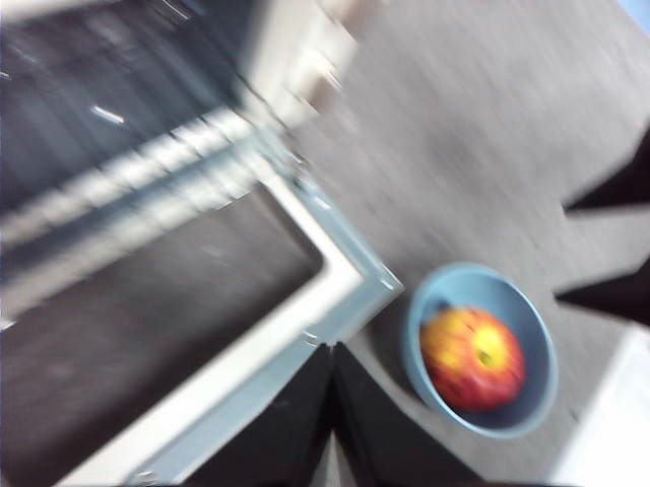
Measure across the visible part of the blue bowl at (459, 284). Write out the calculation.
True size ≈ 12.2 cm
Edge pixels: (410, 308), (555, 392)
Size in the image = √((555 - 410)² + (392 - 308)²) = 168 px
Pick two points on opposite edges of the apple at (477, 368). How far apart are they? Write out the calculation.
True size ≈ 7.5 cm
Edge pixels: (453, 308), (493, 407)
Size in the image = √((493 - 453)² + (407 - 308)²) = 107 px
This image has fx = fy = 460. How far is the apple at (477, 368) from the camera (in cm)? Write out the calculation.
Distance = focal length × true size / size in the image = 460 × 7.5 / 107 = 32.2 cm
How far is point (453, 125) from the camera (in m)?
0.502
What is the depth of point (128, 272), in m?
0.321
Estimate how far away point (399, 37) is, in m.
0.524
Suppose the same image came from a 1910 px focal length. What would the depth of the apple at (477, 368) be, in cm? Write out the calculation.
Distance = focal length × true size / size in the image = 1910 × 7.5 / 107 = 133.9 cm
